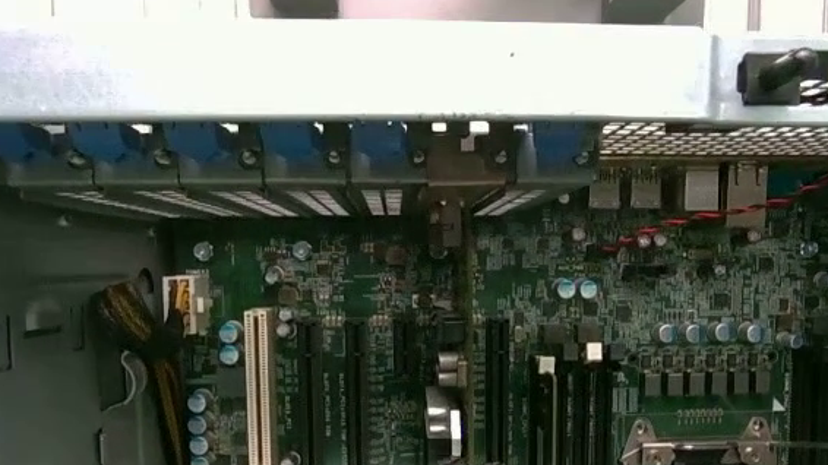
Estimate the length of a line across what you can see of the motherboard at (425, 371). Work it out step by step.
Physical size ≈ 27.3 cm
Opposite edges: (186, 367), (790, 378)
Size in the image = √((790 - 186)² + (378 - 367)²) = 604 px
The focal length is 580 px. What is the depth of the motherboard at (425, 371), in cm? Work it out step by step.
Depth = focal length · physical size / size in the image = 580 · 27.3 / 604 = 26.2 cm
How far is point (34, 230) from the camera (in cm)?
15.8
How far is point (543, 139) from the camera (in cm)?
13.3
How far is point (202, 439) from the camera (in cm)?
24.3
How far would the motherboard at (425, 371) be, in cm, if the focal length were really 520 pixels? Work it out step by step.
Depth = focal length · physical size / size in the image = 520 · 27.3 / 604 = 23.5 cm
